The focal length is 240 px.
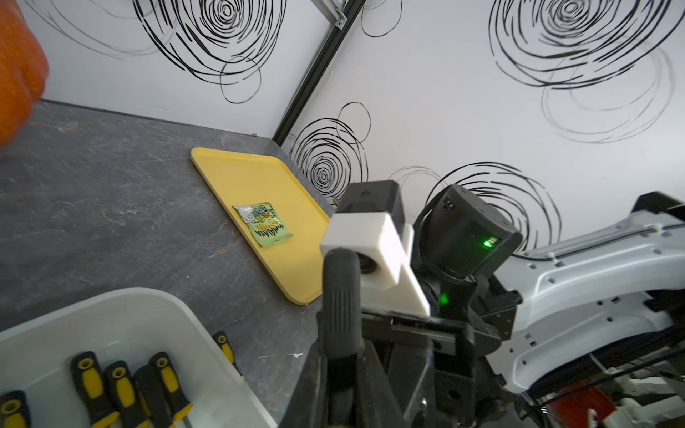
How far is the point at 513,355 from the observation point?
335mm

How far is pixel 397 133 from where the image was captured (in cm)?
70.1

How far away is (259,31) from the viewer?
22.87 inches

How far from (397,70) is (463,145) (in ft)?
0.892

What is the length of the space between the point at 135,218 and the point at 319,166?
1.866ft

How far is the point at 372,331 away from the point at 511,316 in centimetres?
16.2

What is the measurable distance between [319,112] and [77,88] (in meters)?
0.561

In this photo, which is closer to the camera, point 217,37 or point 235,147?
point 217,37

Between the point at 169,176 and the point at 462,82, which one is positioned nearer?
the point at 169,176

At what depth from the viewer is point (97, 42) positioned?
1.298 ft

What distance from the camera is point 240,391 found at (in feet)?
0.725

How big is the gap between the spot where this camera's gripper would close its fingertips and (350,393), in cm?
1.4

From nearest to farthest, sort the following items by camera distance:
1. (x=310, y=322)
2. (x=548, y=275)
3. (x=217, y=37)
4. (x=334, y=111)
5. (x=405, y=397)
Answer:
(x=405, y=397) → (x=548, y=275) → (x=310, y=322) → (x=217, y=37) → (x=334, y=111)

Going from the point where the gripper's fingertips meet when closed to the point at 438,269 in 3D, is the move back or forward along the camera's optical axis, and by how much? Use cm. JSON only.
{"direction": "forward", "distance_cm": 9.6}

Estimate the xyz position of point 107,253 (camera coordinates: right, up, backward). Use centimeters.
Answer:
(-27.4, -4.0, -28.1)

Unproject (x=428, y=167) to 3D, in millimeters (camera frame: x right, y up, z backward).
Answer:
(250, 129, -678)

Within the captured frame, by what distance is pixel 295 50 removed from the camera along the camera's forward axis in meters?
0.691

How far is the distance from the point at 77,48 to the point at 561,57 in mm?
924

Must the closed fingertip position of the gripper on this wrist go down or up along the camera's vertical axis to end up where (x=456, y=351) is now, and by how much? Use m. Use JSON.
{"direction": "down", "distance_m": 0.022}

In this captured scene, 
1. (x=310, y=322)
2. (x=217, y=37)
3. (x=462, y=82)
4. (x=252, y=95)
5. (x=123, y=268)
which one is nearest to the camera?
(x=123, y=268)

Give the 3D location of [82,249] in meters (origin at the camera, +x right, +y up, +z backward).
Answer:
(-0.289, -0.035, -0.268)

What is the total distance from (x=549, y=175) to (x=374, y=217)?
667mm

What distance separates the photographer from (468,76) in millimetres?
606

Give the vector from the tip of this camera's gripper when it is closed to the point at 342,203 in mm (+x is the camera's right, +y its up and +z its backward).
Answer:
(1, 57, -29)

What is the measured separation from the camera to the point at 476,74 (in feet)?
1.962

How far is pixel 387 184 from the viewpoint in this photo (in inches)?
4.70
